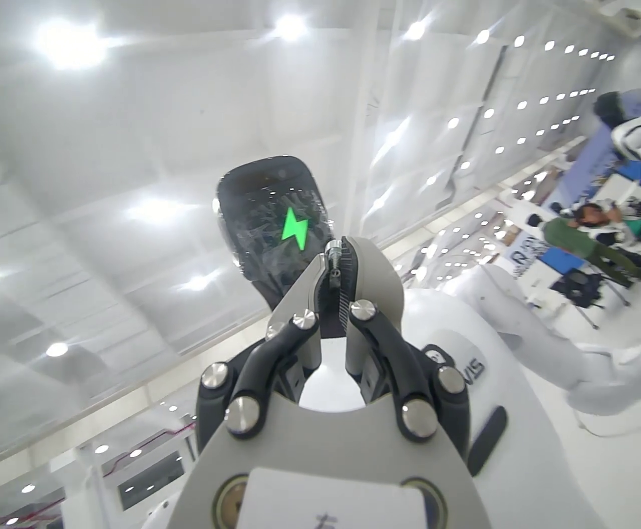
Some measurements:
Prompt: Which object, pixel (x=91, y=365) or pixel (x=467, y=93), has more distance to the camera? Answer in a sentence.
Response: Looking at pixel (x=91, y=365) and pixel (x=467, y=93), the one further back is pixel (x=467, y=93).

Prompt: If I'm looking through this camera, how far away is pixel (x=328, y=173), in feet? Round it. Answer in a sentence.
Response: Pixel (x=328, y=173) has a depth from the camera of 13ft.

Prompt: What is the depth value of pixel (x=145, y=429), in feet? Round it. Answer in a sentence.
Response: Relative to the camera, pixel (x=145, y=429) sits at a depth of 13ft.

Prompt: Tell which is farther away: pixel (x=405, y=374) or pixel (x=478, y=164). Answer in a sentence.
Response: Of the pair pixel (x=405, y=374) and pixel (x=478, y=164), the one farther out is pixel (x=478, y=164).

Prompt: For this image, determine the depth of pixel (x=136, y=476). In feet, please. Round it. Answer in a sentence.
Response: From the lens, pixel (x=136, y=476) is about 12ft away.

Prompt: How far would I have to move to get from pixel (x=91, y=365) to pixel (x=405, y=374) in a straight line, in feet? Round it. Answer in a sentence.
Response: The distance from pixel (x=91, y=365) to pixel (x=405, y=374) is 18ft.

